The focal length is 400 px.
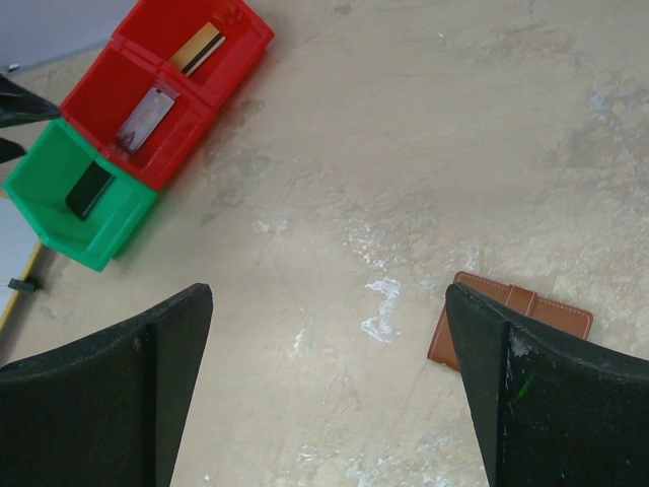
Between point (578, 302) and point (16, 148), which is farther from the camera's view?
point (16, 148)

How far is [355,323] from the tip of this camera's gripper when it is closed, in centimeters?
23.5

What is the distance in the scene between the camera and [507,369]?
0.326 ft

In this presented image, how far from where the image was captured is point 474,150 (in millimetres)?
380

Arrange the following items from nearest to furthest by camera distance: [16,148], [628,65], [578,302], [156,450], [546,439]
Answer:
1. [546,439]
2. [156,450]
3. [578,302]
4. [628,65]
5. [16,148]

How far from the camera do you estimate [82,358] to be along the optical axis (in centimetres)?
7.8

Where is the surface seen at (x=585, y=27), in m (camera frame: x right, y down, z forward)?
(0.240, -0.209, 0.371)

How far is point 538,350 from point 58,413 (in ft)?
0.304

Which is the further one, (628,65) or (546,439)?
(628,65)

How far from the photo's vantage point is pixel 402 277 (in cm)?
37.2

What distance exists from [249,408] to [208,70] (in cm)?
43.8

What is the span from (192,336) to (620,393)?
11.3 cm

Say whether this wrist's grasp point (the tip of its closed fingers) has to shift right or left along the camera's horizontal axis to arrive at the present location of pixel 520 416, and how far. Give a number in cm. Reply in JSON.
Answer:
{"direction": "right", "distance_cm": 4.6}

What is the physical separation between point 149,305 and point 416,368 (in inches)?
12.61

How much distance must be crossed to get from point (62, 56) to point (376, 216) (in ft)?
2.232

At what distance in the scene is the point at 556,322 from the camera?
11.77 inches

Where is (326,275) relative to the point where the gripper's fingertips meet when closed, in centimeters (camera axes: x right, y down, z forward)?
(-0.4, 1.1, 25.1)

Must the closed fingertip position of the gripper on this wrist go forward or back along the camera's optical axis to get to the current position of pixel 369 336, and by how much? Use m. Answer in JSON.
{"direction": "forward", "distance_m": 0.219}

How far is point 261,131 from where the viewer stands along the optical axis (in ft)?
1.581

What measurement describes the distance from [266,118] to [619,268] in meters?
0.393

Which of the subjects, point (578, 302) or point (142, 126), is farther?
point (142, 126)

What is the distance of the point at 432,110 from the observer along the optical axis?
1.335 ft

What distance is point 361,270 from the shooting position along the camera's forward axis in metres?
0.389

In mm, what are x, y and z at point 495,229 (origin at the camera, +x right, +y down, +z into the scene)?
(146, -17, 353)

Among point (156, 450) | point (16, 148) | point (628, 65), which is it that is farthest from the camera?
point (16, 148)

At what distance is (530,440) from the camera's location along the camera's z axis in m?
0.088

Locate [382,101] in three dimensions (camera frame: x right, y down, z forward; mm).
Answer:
(56, -159, 430)
